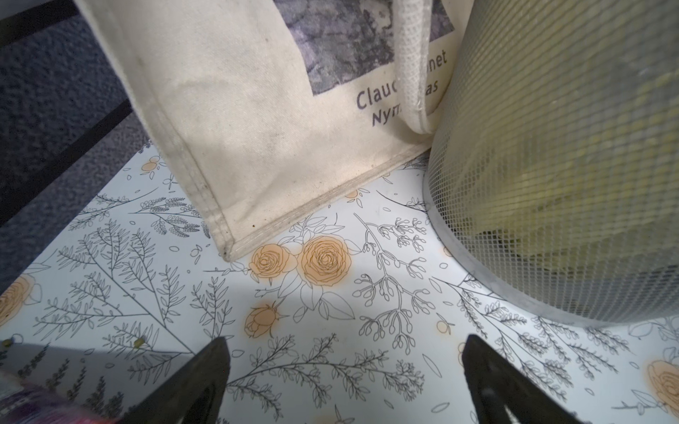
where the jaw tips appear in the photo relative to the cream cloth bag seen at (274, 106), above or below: Below.
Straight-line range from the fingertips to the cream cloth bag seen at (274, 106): 12.8 cm.
